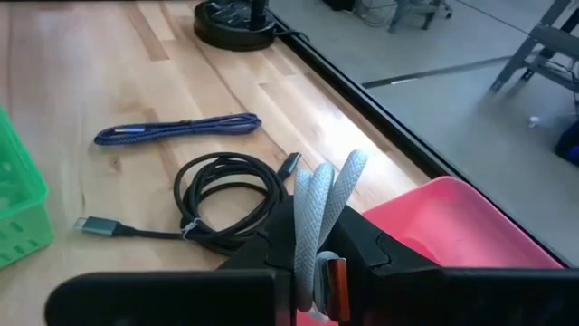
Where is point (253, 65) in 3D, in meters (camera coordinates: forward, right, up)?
(0.410, -0.048, 0.133)

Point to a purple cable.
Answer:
(176, 129)

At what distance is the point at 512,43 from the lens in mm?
3303

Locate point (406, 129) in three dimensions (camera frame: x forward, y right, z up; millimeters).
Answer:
(338, 137, 36)

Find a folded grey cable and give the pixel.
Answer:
(318,213)

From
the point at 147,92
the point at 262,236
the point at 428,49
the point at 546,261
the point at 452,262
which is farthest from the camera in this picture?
the point at 428,49

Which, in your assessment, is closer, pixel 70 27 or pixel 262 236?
pixel 262 236

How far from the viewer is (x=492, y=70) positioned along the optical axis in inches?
106.45

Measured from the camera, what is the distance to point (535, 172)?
5.742ft

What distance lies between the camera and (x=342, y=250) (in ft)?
0.248

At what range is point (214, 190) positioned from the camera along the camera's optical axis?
0.250 metres

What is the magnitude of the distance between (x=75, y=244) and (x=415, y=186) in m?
0.295

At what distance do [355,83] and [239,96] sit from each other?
0.154 metres

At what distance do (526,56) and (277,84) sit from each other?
110.83 inches

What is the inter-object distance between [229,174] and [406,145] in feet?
0.658

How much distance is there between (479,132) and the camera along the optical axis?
1.956m

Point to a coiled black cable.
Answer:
(226, 199)

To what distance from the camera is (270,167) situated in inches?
10.11

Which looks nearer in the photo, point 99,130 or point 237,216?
point 237,216

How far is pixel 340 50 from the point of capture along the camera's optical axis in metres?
2.448
